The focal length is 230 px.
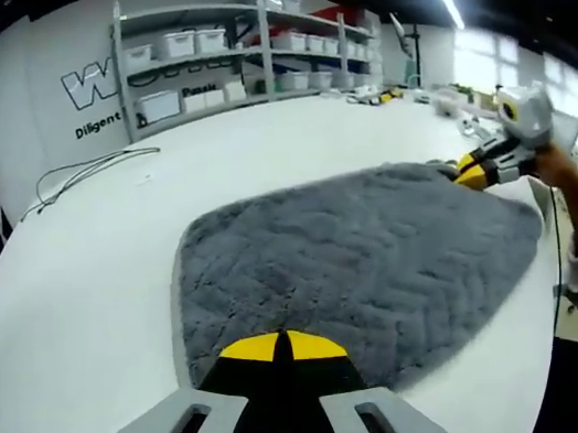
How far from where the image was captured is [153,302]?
151 millimetres

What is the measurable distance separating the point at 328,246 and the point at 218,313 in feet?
0.280

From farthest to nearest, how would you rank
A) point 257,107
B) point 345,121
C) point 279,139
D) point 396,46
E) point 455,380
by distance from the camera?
point 396,46
point 257,107
point 345,121
point 279,139
point 455,380

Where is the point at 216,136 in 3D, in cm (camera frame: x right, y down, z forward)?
(-19.8, -22.6, 60.3)

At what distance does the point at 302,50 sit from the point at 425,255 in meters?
3.161

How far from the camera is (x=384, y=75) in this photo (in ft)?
13.741

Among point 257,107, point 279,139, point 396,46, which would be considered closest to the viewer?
point 279,139

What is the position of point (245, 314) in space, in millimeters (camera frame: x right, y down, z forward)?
(-24, 54, 121)

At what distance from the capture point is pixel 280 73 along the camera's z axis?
9.901ft

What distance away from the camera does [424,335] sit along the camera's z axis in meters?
0.104

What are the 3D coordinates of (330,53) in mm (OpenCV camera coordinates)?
(612, -2371, 2757)

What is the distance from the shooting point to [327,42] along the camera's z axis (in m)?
2.648

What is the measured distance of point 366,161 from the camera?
1.144 ft

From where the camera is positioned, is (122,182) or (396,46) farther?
(396,46)

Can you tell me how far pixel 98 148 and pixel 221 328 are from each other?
2.682 m

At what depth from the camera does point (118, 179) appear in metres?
0.427

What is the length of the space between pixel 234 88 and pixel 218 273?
8.892 ft

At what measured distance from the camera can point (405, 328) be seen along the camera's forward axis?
0.363 feet

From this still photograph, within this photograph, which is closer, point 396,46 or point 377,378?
point 377,378

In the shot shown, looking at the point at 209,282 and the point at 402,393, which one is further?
the point at 209,282

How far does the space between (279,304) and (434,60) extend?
605.6 centimetres

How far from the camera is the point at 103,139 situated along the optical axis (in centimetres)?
178.0

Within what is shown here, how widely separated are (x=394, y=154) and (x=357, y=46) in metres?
3.992
